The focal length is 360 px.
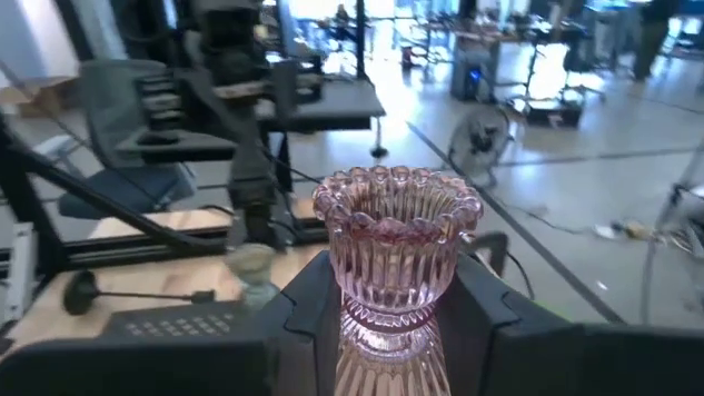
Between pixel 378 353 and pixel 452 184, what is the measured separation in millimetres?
48

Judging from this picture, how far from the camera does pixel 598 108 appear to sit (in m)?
4.471

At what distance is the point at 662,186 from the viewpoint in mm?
2733

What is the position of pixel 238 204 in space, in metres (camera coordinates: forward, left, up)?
(0.635, 0.201, -0.011)

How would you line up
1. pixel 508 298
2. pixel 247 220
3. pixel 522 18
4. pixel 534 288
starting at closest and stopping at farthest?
pixel 508 298, pixel 247 220, pixel 534 288, pixel 522 18

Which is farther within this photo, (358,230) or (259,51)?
(259,51)

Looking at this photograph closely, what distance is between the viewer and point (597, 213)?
242.8 cm

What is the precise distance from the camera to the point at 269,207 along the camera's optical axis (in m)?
0.677

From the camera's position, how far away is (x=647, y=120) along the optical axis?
406.6 centimetres

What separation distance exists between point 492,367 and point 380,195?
0.171 feet

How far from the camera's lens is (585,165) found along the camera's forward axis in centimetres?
310.1

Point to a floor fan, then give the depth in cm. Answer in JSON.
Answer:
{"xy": [483, 138], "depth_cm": 271.7}

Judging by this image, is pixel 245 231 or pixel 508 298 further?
pixel 245 231

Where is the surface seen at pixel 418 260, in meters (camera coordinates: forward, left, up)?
(0.075, -0.014, -0.013)

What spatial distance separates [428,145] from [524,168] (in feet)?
2.818

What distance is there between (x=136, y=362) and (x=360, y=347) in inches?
2.60

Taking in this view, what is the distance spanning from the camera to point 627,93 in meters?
5.006

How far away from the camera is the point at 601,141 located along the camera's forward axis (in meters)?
3.540
